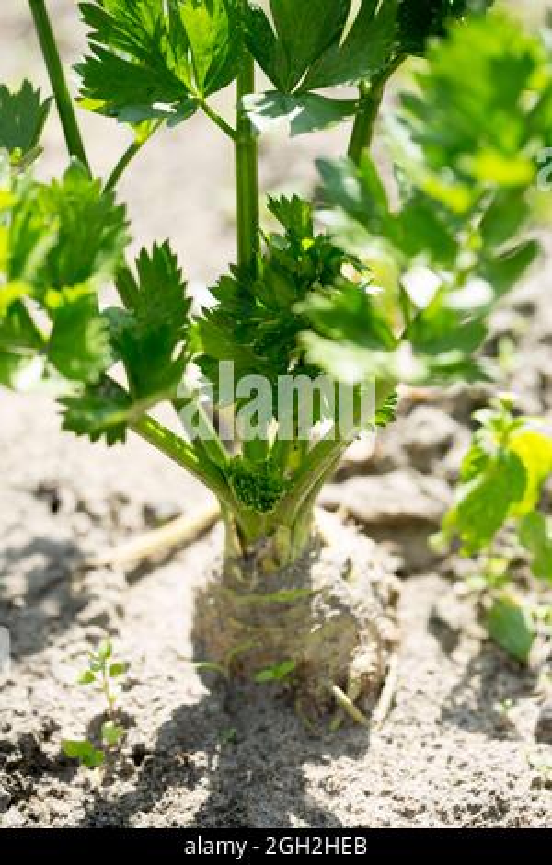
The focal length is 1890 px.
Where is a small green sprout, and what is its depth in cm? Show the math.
Position in the image: (109, 691)
Edges: (91, 768), (109, 641)
Size in pixels = sqrt((109 - 91)^2 + (768 - 641)^2) = 128 px
Actual size ≈ 6.4 cm
Depth = focal length * actual size / size in pixels = 1890 * 6.4 / 128 = 94.5 cm
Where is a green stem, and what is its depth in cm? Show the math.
Position in the image: (247, 172)
Edges: (245, 50), (247, 267)
Size in pixels = sqrt((247 - 245)^2 + (267 - 50)^2) = 217 px
Actual size ≈ 10.2 cm
Depth = focal length * actual size / size in pixels = 1890 * 10.2 / 217 = 88.8 cm
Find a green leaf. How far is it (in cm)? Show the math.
Position in the image: (153, 326)
Edges: (151, 400), (157, 245)
Size in pixels = sqrt((157 - 151)^2 + (400 - 245)^2) = 155 px
Actual size ≈ 6.7 cm
Depth = focal length * actual size / size in pixels = 1890 * 6.7 / 155 = 81.7 cm
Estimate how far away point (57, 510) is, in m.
1.119
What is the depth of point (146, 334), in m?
0.811
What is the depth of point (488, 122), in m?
0.698
